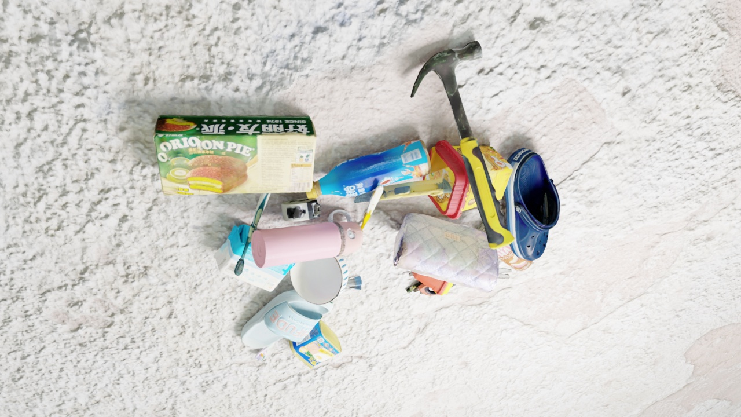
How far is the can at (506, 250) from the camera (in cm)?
112.2
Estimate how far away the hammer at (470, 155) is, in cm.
84.3
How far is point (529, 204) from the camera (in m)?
0.973
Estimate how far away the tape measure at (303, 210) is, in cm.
93.8
